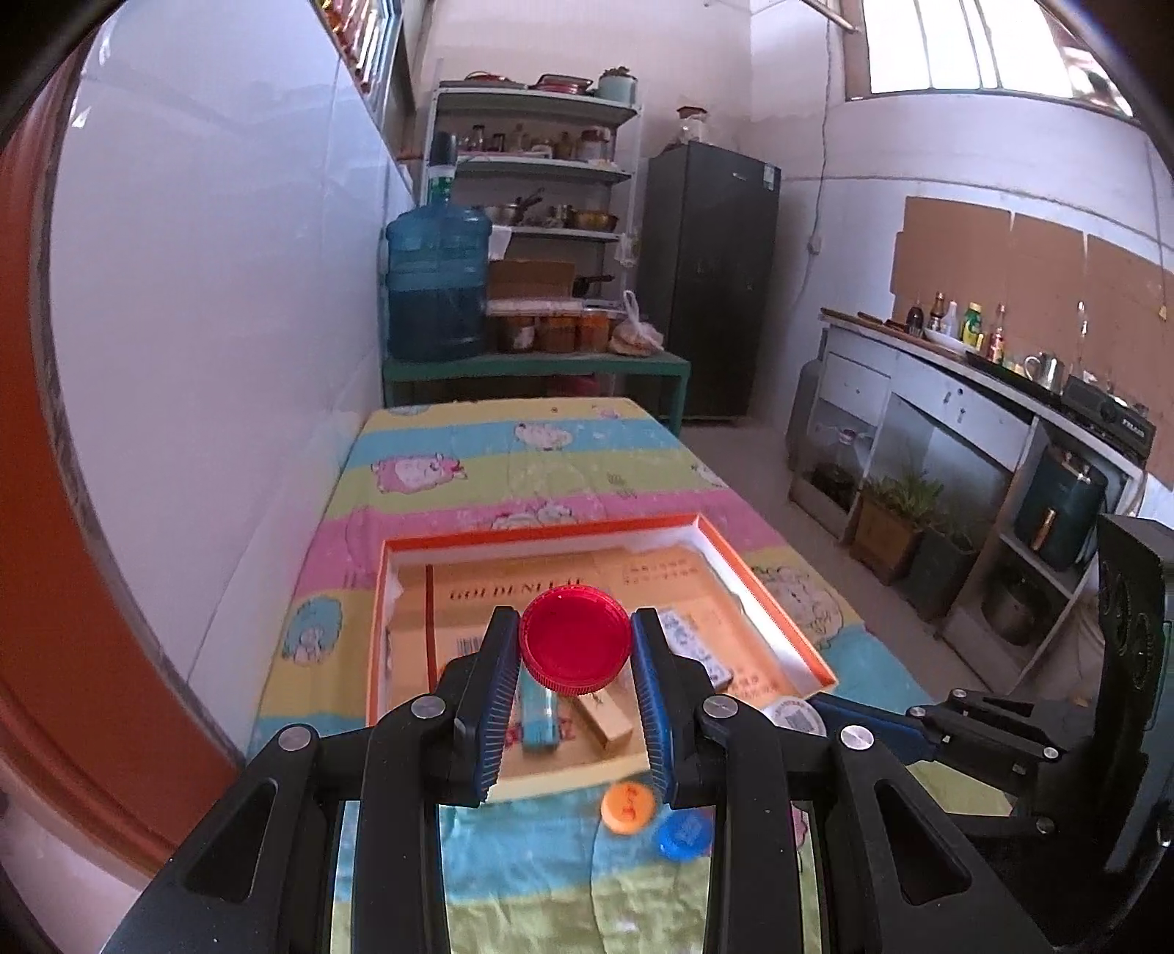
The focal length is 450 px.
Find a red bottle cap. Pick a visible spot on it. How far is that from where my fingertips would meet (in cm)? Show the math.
Where the fingertips would meet: pixel (578, 620), depth ≈ 13.1 cm
Red bottle cap: pixel (577, 634), depth ≈ 11.6 cm
Forward = object depth − fingertip depth = 11.6 − 13.1 = -1.5 cm
Right of the fingertips ≈ 0.0 cm
Down from the fingertips ≈ 0.0 cm
Total distance = √(forward² + right² + down²) = √((-1.5)² + 0.0² + 0.0²) = 1.5 cm
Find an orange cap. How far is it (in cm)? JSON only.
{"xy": [629, 803], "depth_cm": 20.9}
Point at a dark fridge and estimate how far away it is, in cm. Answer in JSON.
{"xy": [711, 203], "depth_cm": 174.3}
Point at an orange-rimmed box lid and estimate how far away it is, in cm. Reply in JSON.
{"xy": [438, 591], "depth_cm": 36.1}
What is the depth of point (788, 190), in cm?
186.0
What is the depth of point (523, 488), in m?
0.530
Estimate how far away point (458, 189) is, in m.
1.845
